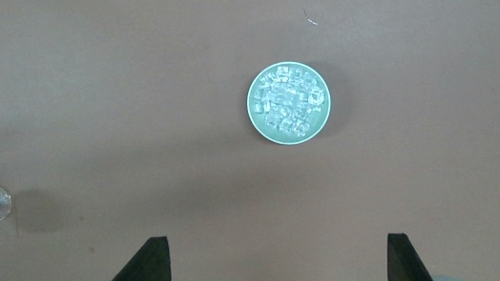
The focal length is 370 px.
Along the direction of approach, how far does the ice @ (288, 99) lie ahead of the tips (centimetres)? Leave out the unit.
44.7

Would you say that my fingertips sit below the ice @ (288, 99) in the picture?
Yes

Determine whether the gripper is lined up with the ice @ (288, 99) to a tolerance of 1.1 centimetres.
No

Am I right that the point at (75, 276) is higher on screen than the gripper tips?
No

